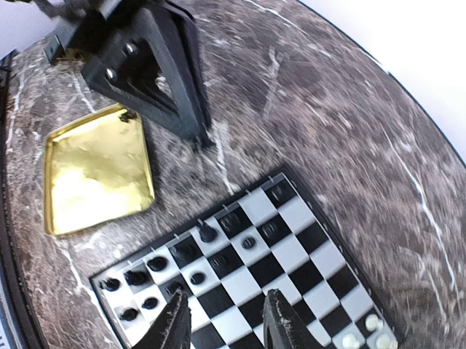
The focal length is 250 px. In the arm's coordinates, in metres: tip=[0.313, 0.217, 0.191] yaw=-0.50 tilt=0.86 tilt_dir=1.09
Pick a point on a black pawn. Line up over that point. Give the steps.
Black pawn: at (157, 263)
Spot straight below the gripper: (230, 287)
Gap right in the image ≈ -0.079 m
Gap up in the image ≈ 0.023 m
Image right, in the arm's axes = (cos(yaw), sin(yaw)) = (cos(-0.50), sin(-0.50)) = (0.878, -0.479)
Image up, in the arm's axes = (-sin(yaw), cos(yaw)) = (0.479, 0.878)
Move = gap right * image right + gap up * image up = -0.079 * (0.878, -0.479) + 0.023 * (0.479, 0.878) = (-0.058, 0.058) m
Target = tip + move = (0.313, 0.217) + (-0.058, 0.058) = (0.255, 0.275) m
Distance to move = sqrt((-0.058)^2 + 0.058^2) = 0.082 m
Lined up to begin with (within 0.02 m)? 0.082 >= 0.02, so no
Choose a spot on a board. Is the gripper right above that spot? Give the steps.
Board: at (269, 238)
Spot straight below the gripper: (230, 287)
Gap right in the image ≈ 0.043 m
Gap up in the image ≈ 0.053 m
Image right, in the arm's axes = (cos(yaw), sin(yaw)) = (cos(-0.50), sin(-0.50)) = (0.878, -0.479)
Image up, in the arm's axes = (-sin(yaw), cos(yaw)) = (0.479, 0.878)
Move = gap right * image right + gap up * image up = 0.043 * (0.878, -0.479) + 0.053 * (0.479, 0.878) = (0.063, 0.026) m
Target = tip + move = (0.313, 0.217) + (0.063, 0.026) = (0.376, 0.243) m
Distance to move = sqrt(0.063^2 + 0.026^2) = 0.068 m
Lined up (within 0.02 m)? 0.068 >= 0.02, so no
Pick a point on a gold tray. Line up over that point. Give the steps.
Gold tray: at (97, 178)
Spot straight below the gripper: (230, 287)
Gap right in the image ≈ -0.183 m
Gap up in the image ≈ 0.133 m
Image right, in the arm's axes = (cos(yaw), sin(yaw)) = (cos(-0.50), sin(-0.50)) = (0.878, -0.479)
Image up, in the arm's axes = (-sin(yaw), cos(yaw)) = (0.479, 0.878)
Move = gap right * image right + gap up * image up = -0.183 * (0.878, -0.479) + 0.133 * (0.479, 0.878) = (-0.097, 0.204) m
Target = tip + move = (0.313, 0.217) + (-0.097, 0.204) = (0.216, 0.421) m
Distance to move = sqrt((-0.097)^2 + 0.204^2) = 0.226 m
Lined up to begin with (within 0.02 m)? 0.226 >= 0.02, so no
